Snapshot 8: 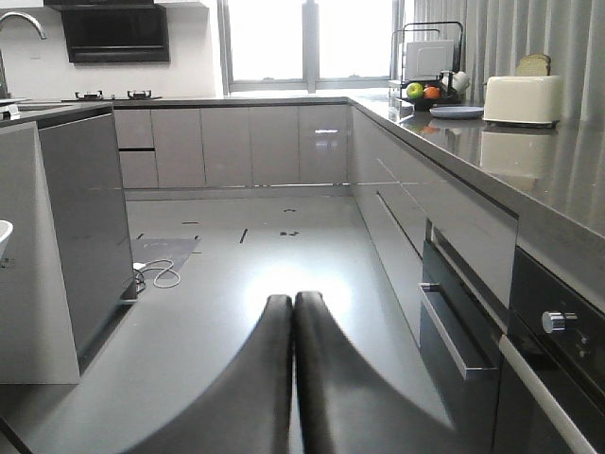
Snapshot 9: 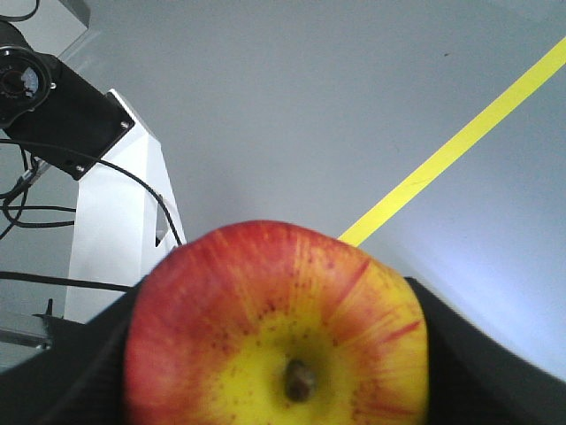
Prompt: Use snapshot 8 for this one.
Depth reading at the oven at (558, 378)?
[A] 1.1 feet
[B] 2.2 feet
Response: B

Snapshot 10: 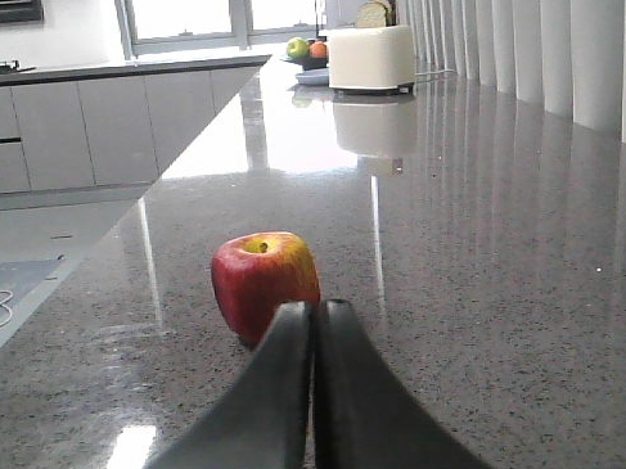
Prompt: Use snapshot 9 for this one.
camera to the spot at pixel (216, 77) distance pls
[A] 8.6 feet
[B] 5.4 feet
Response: B

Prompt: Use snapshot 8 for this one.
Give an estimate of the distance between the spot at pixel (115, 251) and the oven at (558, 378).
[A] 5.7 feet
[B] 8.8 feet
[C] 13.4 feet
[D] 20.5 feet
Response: A

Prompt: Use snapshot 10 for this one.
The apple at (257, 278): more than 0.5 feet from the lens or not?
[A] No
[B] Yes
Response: B

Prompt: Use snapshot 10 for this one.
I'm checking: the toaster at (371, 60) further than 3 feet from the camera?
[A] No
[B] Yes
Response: B

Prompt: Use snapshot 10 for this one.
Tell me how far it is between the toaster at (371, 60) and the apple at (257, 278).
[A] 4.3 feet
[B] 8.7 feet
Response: A

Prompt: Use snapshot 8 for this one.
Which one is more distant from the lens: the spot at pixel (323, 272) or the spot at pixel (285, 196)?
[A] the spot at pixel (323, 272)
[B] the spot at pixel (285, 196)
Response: B

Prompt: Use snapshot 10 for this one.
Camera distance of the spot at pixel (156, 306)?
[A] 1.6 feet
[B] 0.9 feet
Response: A

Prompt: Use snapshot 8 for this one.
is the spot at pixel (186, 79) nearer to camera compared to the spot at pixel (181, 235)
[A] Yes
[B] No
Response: B

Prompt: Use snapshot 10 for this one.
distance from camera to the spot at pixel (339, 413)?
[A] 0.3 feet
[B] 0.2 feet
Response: A

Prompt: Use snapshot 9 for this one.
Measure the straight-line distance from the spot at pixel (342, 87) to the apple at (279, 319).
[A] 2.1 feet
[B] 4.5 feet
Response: B

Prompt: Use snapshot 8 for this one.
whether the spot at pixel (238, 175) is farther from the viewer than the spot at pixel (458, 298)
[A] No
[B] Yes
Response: B

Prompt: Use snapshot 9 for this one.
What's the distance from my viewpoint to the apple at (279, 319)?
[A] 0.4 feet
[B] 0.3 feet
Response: B

